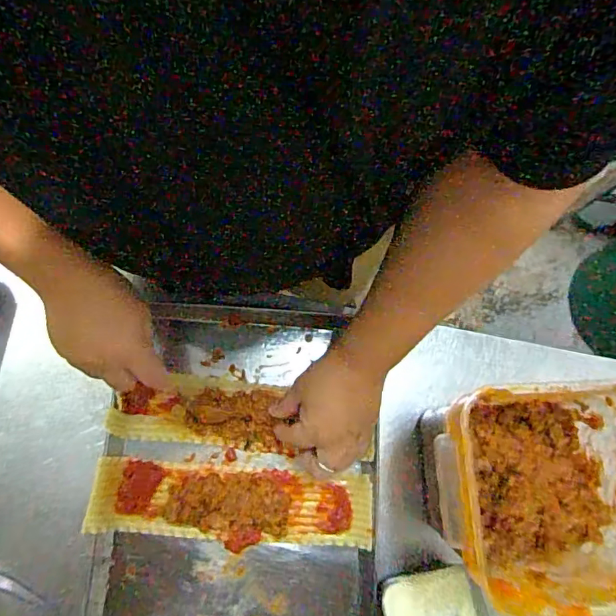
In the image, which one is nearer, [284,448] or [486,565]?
[486,565]

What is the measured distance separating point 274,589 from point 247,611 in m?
0.036

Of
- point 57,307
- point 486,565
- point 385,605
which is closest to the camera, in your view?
point 486,565

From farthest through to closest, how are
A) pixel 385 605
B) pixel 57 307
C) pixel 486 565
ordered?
1. pixel 385 605
2. pixel 57 307
3. pixel 486 565

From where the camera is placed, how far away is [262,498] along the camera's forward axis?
0.529 metres

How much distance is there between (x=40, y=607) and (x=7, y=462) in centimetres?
15.7

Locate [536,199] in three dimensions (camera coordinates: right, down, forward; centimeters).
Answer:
(15.5, -7.4, 34.0)

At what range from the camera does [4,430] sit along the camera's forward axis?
0.547 meters

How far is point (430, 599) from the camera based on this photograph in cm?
51.9

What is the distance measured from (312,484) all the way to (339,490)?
0.100 ft

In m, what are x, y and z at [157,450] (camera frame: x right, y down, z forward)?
(-0.173, 0.162, 0.546)

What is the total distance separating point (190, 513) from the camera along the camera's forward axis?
0.520 m

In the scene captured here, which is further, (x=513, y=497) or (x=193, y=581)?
(x=193, y=581)

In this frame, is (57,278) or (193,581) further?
(193,581)

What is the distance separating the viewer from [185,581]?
1.720 feet

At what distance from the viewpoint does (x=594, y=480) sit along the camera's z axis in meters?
0.490

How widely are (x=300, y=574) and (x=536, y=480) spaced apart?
262 millimetres

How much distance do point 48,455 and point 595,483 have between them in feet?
1.897

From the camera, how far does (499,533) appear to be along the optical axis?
0.464m

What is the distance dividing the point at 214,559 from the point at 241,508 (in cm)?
6.5

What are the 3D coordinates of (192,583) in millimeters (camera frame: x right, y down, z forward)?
(-126, 296, 524)

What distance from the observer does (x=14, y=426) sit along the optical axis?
1.802ft

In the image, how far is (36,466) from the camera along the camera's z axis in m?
0.545
